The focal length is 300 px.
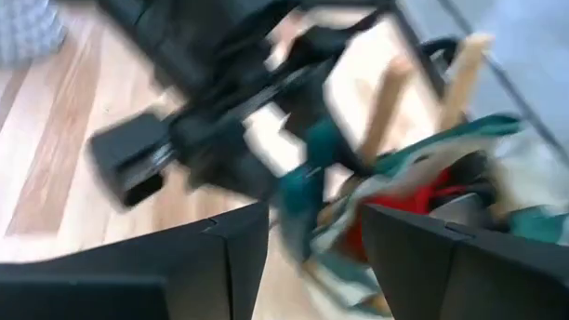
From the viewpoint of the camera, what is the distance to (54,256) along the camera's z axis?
284 millimetres

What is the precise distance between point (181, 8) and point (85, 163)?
0.844 feet

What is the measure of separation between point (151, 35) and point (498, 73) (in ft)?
8.317

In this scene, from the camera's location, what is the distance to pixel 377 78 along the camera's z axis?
47.7cm

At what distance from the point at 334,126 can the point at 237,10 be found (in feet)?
0.299

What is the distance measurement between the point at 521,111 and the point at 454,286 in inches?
93.47

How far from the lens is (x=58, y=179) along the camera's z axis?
0.326 meters

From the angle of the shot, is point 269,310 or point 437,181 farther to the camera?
point 269,310

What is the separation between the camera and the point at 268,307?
0.280 m

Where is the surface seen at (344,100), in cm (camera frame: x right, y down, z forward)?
(8.8, -8.6, 44.2)

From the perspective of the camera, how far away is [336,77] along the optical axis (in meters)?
0.468

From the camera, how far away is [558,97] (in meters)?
2.013

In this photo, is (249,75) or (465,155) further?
(465,155)

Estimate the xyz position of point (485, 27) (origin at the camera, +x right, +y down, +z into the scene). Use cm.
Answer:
(161.6, -106.3, 239.1)

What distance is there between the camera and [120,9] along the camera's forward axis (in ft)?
0.590

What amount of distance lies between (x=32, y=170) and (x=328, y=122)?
33.2cm

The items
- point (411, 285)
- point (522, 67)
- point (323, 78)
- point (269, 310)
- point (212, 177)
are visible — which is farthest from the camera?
point (522, 67)

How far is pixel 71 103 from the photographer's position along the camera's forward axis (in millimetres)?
382

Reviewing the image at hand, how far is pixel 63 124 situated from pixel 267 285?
30.9cm

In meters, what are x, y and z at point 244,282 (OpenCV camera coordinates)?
(-0.010, 0.031, 0.077)

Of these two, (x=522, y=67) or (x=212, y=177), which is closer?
(x=212, y=177)

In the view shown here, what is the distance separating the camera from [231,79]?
0.564 feet

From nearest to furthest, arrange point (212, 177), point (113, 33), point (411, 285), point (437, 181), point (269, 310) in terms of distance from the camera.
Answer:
point (411, 285) < point (212, 177) < point (437, 181) < point (269, 310) < point (113, 33)
